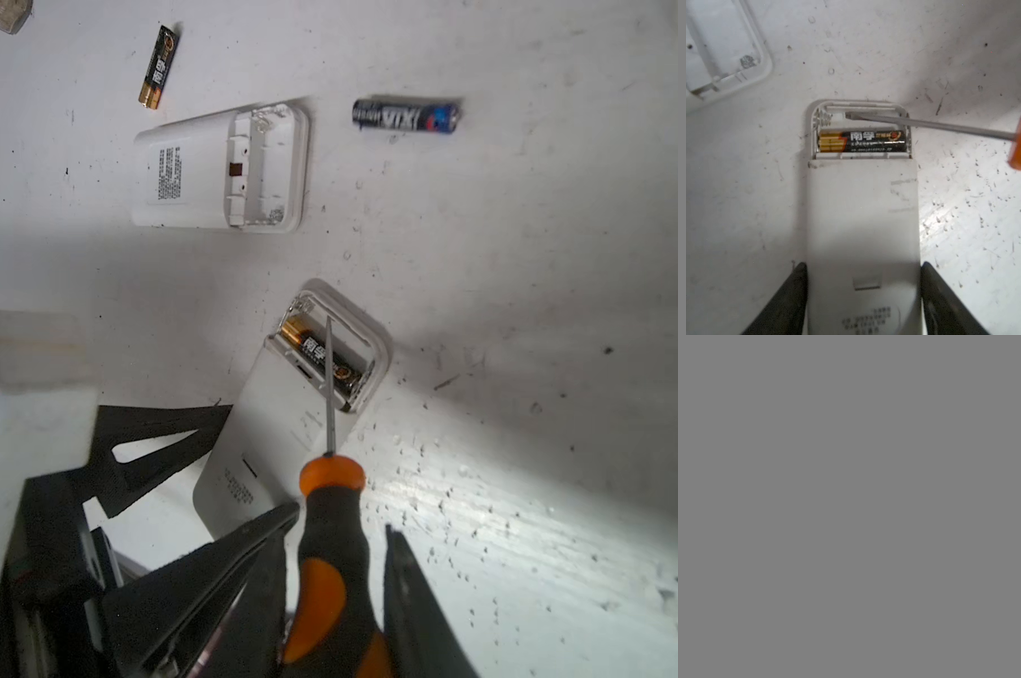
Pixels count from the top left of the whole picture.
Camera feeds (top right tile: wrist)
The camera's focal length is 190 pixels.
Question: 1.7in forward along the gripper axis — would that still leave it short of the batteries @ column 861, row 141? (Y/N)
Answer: N

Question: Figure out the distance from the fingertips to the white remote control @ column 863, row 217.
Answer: 2.9cm

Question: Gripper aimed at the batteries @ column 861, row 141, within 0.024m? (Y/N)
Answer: N

